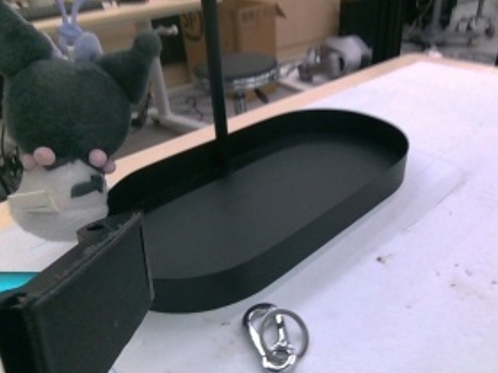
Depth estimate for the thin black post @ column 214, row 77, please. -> Roughly 32.1 cm.
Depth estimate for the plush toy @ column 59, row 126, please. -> Roughly 23.3 cm.
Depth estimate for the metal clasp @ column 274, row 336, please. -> Roughly 22.1 cm.
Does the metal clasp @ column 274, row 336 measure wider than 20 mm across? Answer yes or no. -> Yes.
